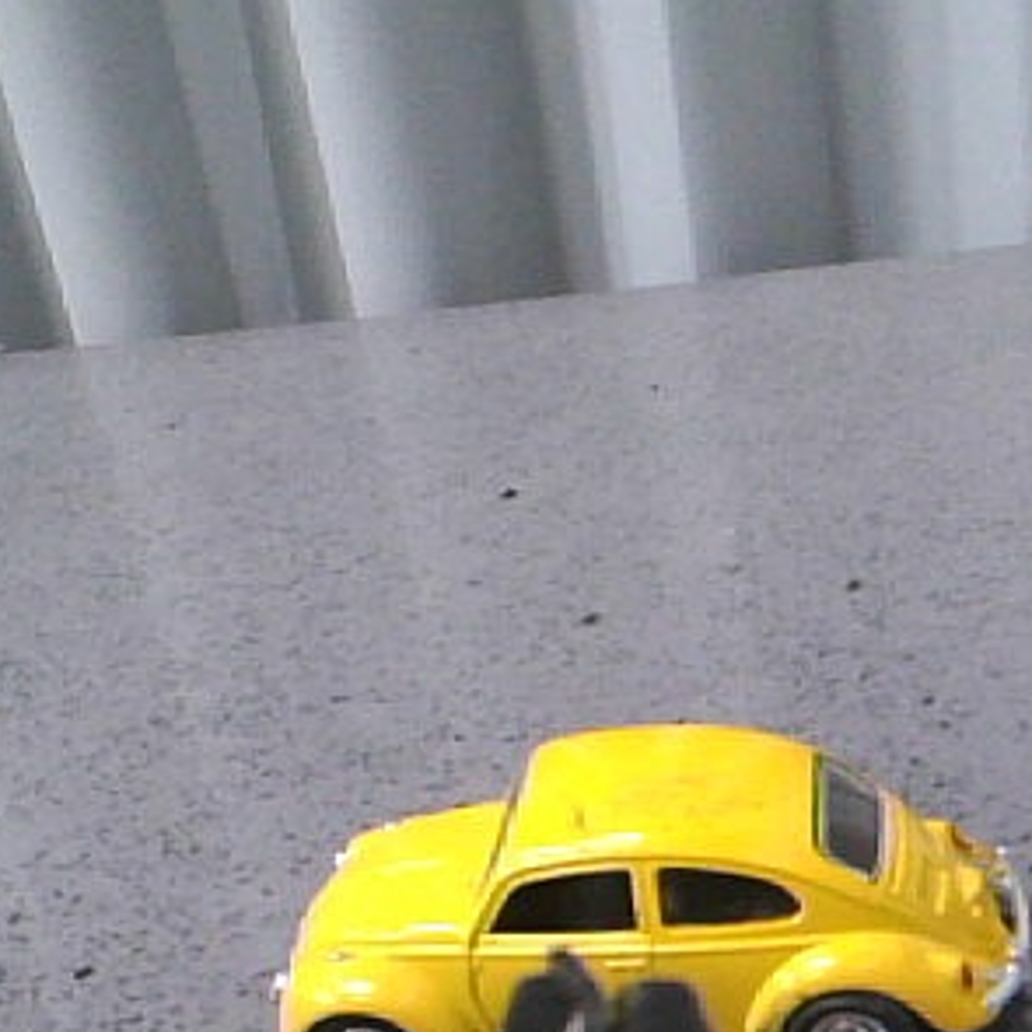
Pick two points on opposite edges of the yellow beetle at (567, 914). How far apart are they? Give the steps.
Physical span: about 10.4 cm
Edges: (306, 922), (1022, 902)
Span in the image = sqrt((1022 - 306)^2 + (922 - 902)^2) = 716 px
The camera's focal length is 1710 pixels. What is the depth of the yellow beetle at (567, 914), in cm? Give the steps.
Depth = focal length * physical span / span in the image = 1710 * 10.4 / 716 = 24.8 cm
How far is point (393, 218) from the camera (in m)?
0.661
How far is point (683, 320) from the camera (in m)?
0.596
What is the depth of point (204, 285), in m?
0.700
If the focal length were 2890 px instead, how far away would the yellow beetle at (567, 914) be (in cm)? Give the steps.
Depth = focal length * physical span / span in the image = 2890 * 10.4 / 716 = 42.0 cm
